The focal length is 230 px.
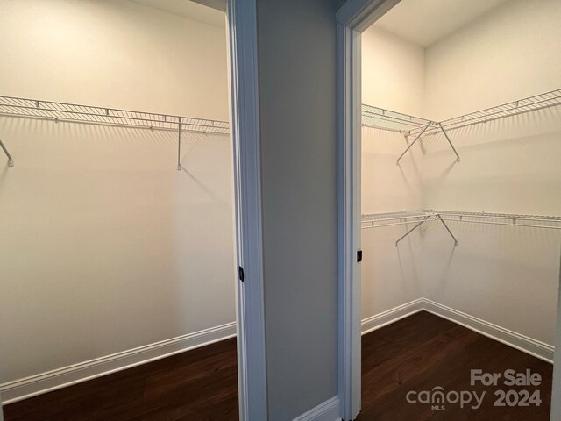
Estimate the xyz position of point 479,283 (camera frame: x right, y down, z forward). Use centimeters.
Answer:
(176, 65, 207)

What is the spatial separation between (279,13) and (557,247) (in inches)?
91.1

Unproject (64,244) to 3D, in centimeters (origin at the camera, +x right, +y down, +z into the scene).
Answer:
(-143, 22, 156)

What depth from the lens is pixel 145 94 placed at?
1727mm

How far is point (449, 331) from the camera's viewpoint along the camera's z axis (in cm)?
211

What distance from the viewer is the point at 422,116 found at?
2.36 m

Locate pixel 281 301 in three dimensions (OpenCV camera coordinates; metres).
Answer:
(0.01, 0.43, 1.11)

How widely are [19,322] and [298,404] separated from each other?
5.79 ft

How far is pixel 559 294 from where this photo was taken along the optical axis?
1.58 ft

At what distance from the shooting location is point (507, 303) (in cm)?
190

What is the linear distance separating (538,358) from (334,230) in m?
1.95

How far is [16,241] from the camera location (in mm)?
1440

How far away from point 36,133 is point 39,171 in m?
0.23

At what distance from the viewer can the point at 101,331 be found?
166 centimetres

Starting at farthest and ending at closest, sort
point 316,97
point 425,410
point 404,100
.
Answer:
point 404,100 > point 425,410 > point 316,97

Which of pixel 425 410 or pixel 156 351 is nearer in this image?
pixel 425 410

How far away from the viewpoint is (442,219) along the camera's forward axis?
2.27 meters

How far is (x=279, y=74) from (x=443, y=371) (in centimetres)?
217

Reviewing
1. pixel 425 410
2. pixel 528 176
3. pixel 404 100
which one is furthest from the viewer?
pixel 404 100

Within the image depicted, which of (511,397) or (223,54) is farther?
(223,54)

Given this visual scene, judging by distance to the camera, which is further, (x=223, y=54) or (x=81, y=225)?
(x=223, y=54)

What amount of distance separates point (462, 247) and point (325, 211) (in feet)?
5.83

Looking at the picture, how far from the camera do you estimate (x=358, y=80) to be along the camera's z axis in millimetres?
1204
